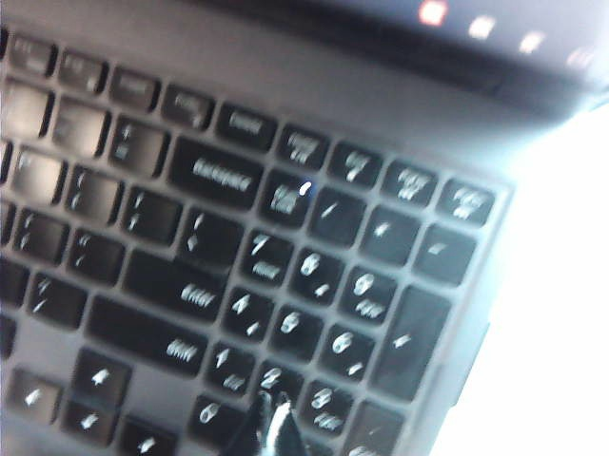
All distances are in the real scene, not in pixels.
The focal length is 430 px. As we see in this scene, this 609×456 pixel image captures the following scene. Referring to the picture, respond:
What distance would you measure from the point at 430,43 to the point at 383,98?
0.069ft

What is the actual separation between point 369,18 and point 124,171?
82 mm

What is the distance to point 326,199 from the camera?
12.2cm

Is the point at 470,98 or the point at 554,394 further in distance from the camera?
the point at 554,394

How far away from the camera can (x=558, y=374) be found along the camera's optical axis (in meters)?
0.137

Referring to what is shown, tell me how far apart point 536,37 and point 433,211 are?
0.159ft

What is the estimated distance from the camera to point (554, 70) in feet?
0.289

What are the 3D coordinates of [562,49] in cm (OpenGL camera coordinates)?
(4.9, 3.4, -8.4)

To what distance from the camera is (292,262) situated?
0.126 m

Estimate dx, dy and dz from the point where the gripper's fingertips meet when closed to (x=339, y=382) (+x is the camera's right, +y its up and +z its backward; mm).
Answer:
(18, -9, -33)

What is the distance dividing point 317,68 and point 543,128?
0.199 ft

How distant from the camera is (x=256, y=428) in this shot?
82 mm

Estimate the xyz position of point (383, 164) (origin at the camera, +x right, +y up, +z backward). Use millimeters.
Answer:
(20, 17, -119)

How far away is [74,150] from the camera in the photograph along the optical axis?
5.14 inches

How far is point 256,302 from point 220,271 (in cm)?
1.4

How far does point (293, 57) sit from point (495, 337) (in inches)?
4.11

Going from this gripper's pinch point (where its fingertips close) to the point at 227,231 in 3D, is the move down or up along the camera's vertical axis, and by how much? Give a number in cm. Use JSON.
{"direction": "up", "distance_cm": 3.6}

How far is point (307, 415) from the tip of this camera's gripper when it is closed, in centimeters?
4.1

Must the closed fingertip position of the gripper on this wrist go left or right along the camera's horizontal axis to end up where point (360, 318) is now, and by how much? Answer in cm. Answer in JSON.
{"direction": "right", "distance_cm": 2.3}

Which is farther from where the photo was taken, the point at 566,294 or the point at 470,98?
the point at 566,294

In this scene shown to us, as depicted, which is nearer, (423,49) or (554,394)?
(423,49)

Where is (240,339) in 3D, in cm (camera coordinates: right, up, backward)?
(-2.1, -3.4, -13.1)

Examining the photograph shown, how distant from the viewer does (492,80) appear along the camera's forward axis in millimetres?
107

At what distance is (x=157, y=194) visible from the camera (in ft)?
0.423

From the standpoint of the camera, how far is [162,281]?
0.132m
